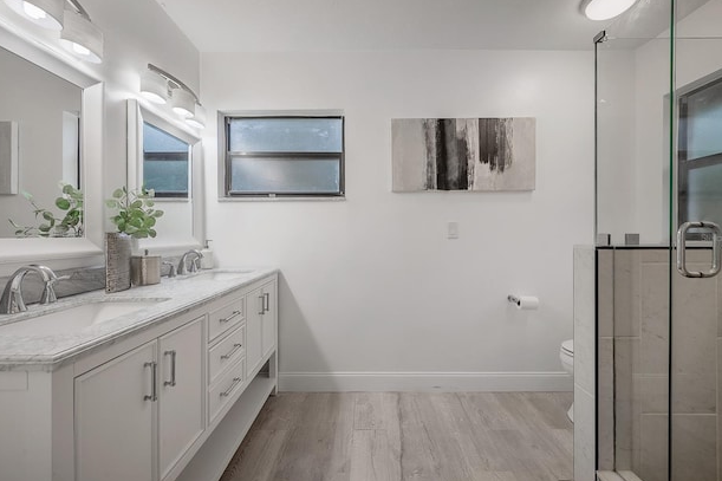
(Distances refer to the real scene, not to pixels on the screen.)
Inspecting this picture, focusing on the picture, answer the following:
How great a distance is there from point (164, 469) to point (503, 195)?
235cm

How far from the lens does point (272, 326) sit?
2250 millimetres

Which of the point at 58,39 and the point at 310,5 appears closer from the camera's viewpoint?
the point at 58,39

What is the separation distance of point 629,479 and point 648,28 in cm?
178

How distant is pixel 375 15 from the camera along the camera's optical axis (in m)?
1.99

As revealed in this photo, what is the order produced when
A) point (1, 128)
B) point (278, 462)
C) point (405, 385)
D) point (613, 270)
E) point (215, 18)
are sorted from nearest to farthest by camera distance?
point (1, 128), point (613, 270), point (278, 462), point (215, 18), point (405, 385)

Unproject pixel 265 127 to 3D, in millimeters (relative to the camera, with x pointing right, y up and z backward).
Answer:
(-714, 851, -2507)

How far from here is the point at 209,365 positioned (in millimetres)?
1363

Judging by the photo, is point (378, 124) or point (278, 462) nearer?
point (278, 462)

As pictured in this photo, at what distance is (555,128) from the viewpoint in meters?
2.37

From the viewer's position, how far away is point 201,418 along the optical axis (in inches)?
51.4

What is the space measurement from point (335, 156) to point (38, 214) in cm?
167

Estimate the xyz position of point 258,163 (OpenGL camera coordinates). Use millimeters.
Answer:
(-765, 576, -2505)

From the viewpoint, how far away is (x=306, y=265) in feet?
7.94

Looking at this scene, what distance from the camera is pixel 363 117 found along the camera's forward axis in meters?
2.39

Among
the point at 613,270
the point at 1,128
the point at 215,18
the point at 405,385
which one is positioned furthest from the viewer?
the point at 405,385

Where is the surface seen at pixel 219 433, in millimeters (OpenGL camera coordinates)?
(-703, -955, -1683)

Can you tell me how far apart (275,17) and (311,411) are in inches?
95.8

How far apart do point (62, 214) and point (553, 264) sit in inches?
110

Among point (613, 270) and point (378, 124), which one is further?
point (378, 124)

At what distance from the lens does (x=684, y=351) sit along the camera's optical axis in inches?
52.5

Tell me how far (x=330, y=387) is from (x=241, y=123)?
6.68 feet

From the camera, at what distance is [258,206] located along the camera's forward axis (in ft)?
7.94
